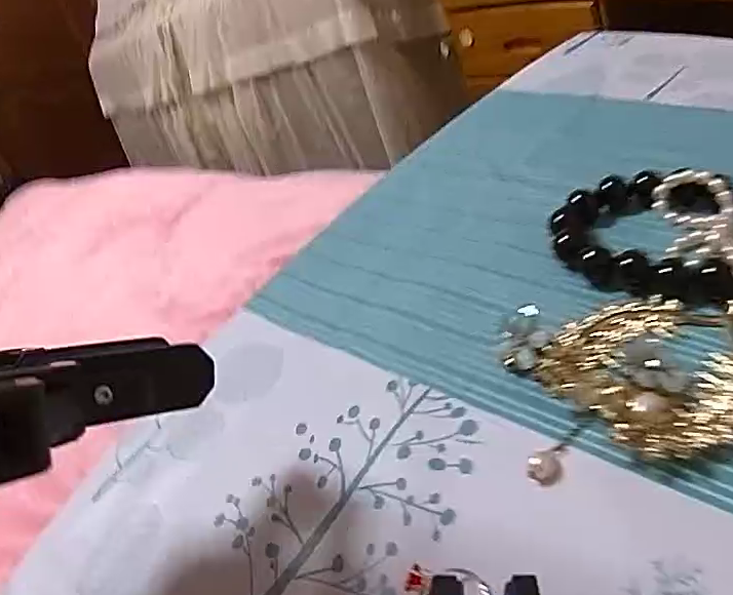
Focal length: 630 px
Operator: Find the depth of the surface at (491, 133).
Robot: That's 36.0 centimeters.
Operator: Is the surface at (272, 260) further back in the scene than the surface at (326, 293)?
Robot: Yes.
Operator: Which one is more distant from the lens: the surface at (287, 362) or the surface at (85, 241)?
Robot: The surface at (85, 241) lies farther out.
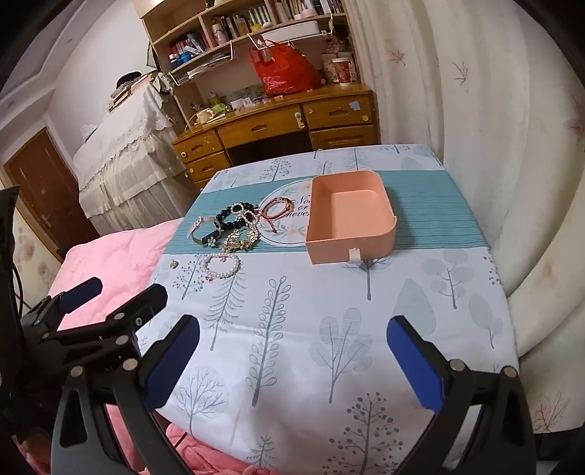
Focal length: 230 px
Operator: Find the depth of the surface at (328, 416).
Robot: That's 19.6 centimeters.
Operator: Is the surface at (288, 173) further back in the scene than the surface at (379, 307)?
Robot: Yes.
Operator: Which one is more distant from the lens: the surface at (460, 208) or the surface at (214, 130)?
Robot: The surface at (214, 130) lies farther out.
